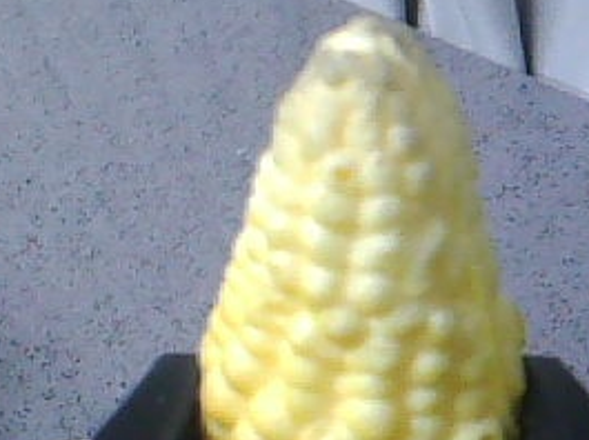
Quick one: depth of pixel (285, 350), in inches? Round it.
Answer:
Depth: 4 inches.
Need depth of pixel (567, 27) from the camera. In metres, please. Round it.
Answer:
0.58 metres.
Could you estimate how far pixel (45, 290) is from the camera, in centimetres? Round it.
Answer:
Estimated at 59 centimetres.
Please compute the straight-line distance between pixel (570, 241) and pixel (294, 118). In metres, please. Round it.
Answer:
Around 0.44 metres, point to point.
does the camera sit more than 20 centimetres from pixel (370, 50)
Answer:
no
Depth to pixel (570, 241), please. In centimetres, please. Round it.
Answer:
The depth is 53 centimetres.
